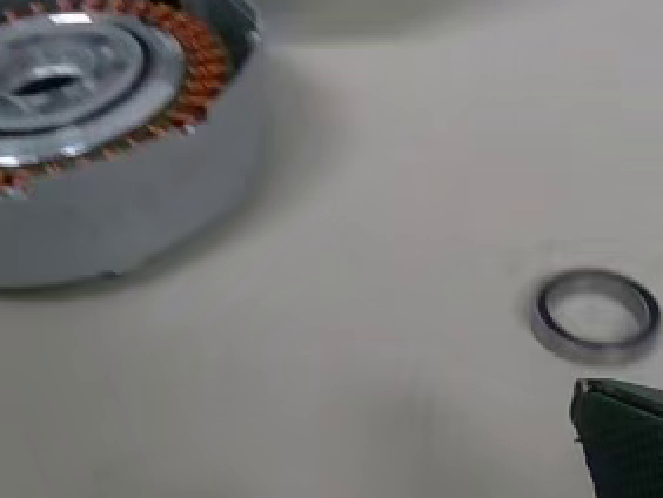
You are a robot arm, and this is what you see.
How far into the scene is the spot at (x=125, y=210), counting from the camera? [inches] 6.6
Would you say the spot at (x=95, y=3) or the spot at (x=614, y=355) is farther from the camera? spot at (x=95, y=3)
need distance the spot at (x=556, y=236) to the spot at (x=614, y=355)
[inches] 1.3
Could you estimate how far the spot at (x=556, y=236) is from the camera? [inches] 7.3
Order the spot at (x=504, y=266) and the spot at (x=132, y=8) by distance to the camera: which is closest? spot at (x=504, y=266)
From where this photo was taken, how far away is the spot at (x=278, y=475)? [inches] 5.6
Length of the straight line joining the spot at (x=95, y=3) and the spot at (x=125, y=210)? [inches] 2.7
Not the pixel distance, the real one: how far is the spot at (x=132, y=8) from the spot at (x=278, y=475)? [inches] 4.6
